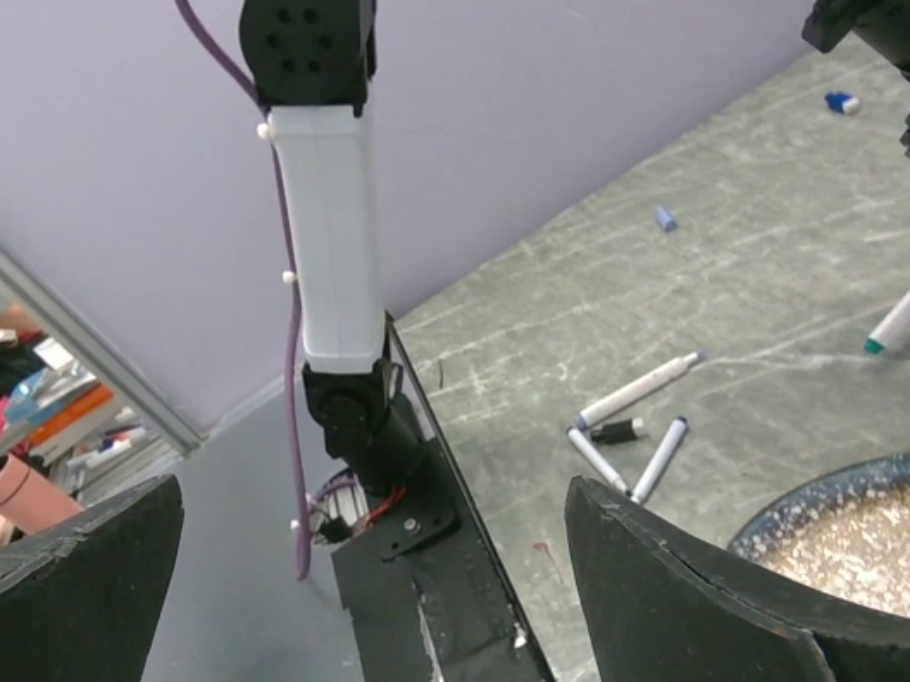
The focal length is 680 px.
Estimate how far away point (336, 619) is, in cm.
53.5
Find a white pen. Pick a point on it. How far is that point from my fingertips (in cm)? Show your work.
Where the fingertips would meet: at (369, 494), depth ~ 14.9 cm
White pen: at (669, 371), depth ~ 52.3 cm
Forward = object depth - fingertip depth = 52.3 - 14.9 = 37.4 cm
Right of the fingertips ~ 21.9 cm
Down from the fingertips ~ -4.8 cm
Distance = sqrt(forward**2 + right**2 + down**2) = sqrt(37.4**2 + 21.9**2 + (-4.8)**2) = 43.6 cm
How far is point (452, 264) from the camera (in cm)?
83.4
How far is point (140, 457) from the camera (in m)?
0.935
